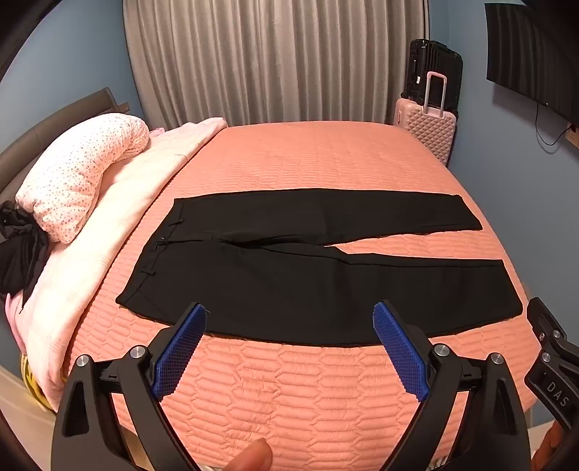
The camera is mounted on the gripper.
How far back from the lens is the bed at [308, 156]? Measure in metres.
0.804

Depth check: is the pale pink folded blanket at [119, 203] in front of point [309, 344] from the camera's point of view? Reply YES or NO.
NO.

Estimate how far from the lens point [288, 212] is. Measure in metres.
0.565

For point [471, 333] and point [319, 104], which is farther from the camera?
point [319, 104]

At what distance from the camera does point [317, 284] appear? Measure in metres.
0.390

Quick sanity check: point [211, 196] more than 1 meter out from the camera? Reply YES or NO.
NO.

